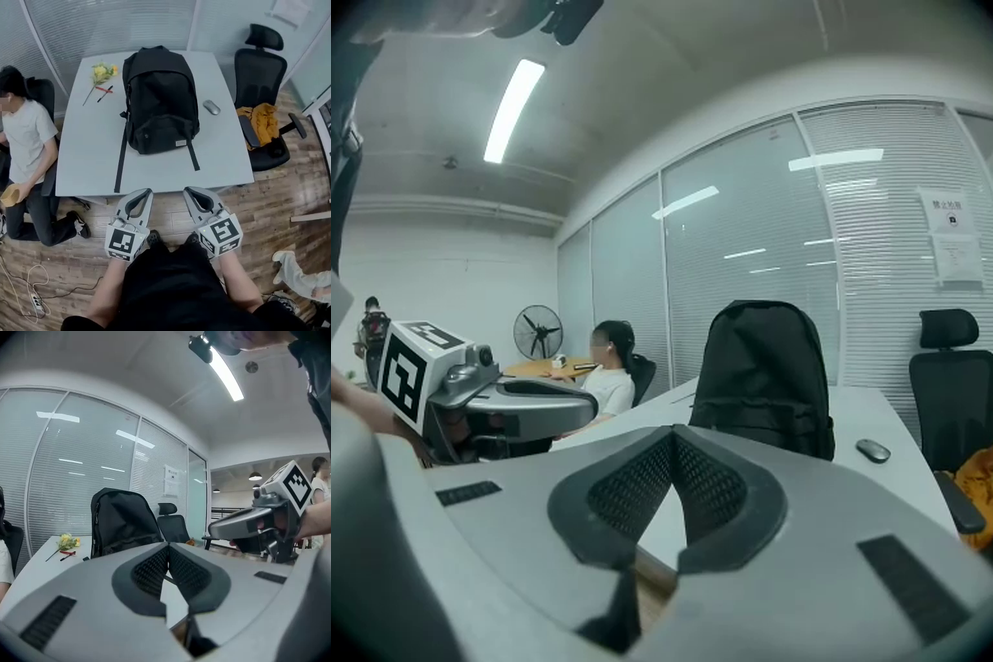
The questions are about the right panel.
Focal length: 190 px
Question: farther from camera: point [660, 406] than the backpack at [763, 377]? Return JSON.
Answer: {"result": true}

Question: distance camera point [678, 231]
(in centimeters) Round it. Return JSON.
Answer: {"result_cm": 130}

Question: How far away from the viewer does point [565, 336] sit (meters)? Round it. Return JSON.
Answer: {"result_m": 2.60}

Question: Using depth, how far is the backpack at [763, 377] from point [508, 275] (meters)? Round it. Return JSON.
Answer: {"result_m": 3.20}

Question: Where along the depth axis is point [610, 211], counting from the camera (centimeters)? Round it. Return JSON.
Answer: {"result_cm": 180}

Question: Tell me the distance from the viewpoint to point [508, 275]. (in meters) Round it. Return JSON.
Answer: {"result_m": 2.33}

